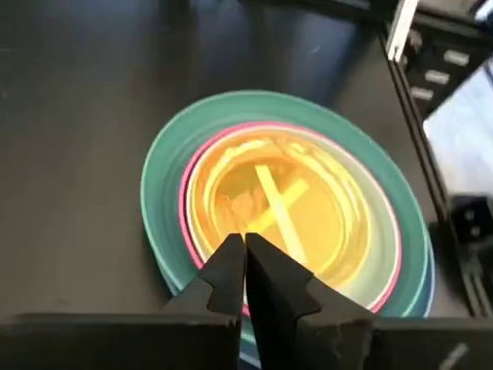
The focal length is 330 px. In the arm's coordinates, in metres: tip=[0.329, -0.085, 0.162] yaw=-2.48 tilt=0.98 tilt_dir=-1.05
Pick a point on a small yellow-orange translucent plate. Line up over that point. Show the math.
Small yellow-orange translucent plate: pixel (274, 200)
Going straight down, the gripper lands at: (176, 344)
Offset right in the image ≈ 0.078 m
Offset up in the image ≈ 0.117 m
Image right, in the arm's axes = (cos(yaw), sin(yaw)) = (cos(-2.48), sin(-2.48)) = (-0.789, -0.614)
Image up, in the arm's axes = (-sin(yaw), cos(yaw)) = (0.614, -0.789)
Move = offset right * image right + offset up * image up = 0.078 * (-0.789, -0.614) + 0.117 * (0.614, -0.789) = (0.010, -0.140) m
New position = tip + move = (0.329, -0.085) + (0.010, -0.140) = (0.339, -0.225) m
Length of the move = sqrt(0.010^2 + (-0.140)^2) = 0.140 m
Lined up already (within 0.02 m)? 0.140 >= 0.02, so no
